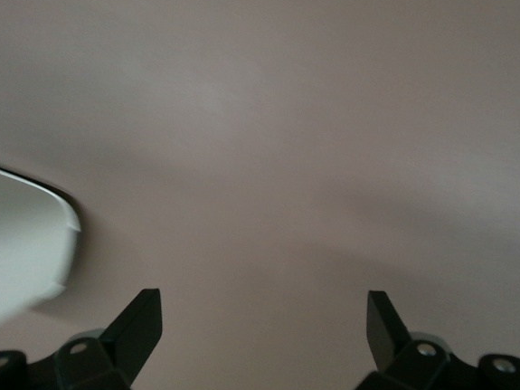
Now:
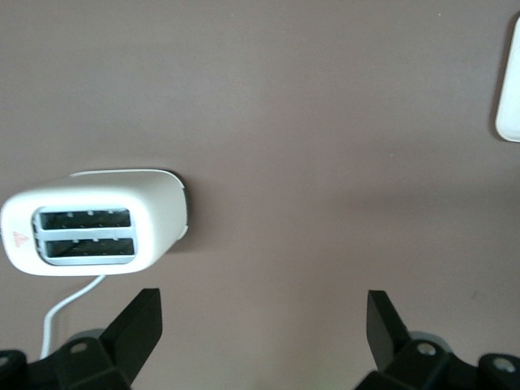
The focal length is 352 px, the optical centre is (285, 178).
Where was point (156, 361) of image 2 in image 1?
out of view
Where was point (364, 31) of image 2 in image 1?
[417, 109]
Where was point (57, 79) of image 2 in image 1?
out of view
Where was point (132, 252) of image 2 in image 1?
out of view
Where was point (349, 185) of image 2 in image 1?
[314, 315]
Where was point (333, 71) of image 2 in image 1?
[351, 148]
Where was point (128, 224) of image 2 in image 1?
out of view
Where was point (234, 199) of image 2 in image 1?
[144, 272]
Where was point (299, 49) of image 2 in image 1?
[315, 99]
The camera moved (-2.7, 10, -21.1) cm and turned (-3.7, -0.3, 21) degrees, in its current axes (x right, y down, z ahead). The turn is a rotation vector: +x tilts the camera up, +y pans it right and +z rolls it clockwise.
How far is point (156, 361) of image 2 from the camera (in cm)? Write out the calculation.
In image 1: out of view, so can't triangulate
Estimated depth ≈ 69.6 cm
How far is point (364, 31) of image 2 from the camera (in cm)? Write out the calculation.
In image 1: (417, 109)
Lens distortion: small
Without the rotation = (417, 109) rotated by (3.7, 0.3, -21) degrees = (383, 41)
Disparity in x = 383 − 364 = 19 px
Pixels from centre = 383 − 285 = 98 px
Depth = (focal length × move right − pixels from centre × move ahead) ÷ disparity = (352 × (-2.7) − 98 × (-21.1)) ÷ 19 = (-950.4 − (-2067.8)) ÷ 19 = 1117.4 ÷ 19 = 58.8 cm
